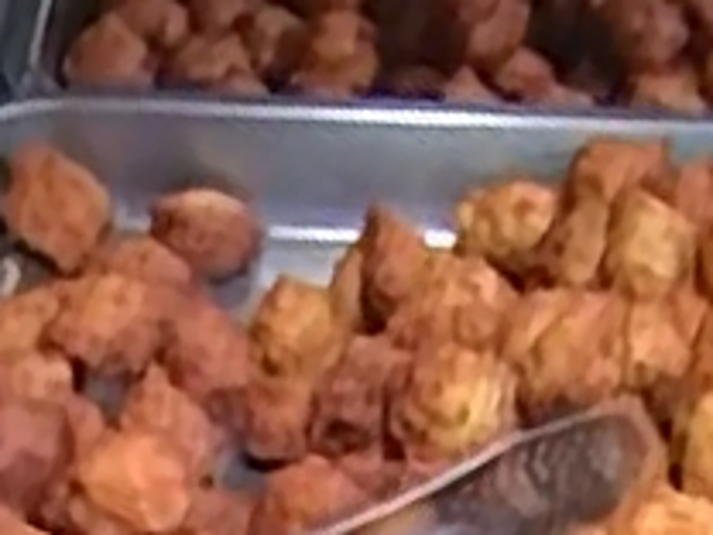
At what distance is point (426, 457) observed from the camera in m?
0.655

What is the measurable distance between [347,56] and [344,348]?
0.205 metres

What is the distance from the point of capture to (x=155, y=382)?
0.701 metres

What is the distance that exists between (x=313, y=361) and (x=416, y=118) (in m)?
0.146

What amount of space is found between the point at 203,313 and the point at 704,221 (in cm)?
17.8

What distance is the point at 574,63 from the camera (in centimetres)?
86.0

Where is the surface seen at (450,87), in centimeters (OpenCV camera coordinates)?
(3.8, -7.2, 83.8)

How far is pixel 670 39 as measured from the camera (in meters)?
0.861

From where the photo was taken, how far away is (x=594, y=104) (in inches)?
32.86

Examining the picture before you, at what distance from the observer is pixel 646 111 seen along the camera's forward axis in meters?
0.822

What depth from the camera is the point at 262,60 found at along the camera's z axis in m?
0.873

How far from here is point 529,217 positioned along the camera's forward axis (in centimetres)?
73.4

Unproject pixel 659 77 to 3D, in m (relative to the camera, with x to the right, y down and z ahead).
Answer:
(0.124, -0.078, 0.854)

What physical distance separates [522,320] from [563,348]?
0.026m

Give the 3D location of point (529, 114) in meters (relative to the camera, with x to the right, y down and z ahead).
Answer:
(0.069, -0.061, 0.834)

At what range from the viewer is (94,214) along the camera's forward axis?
0.769 m
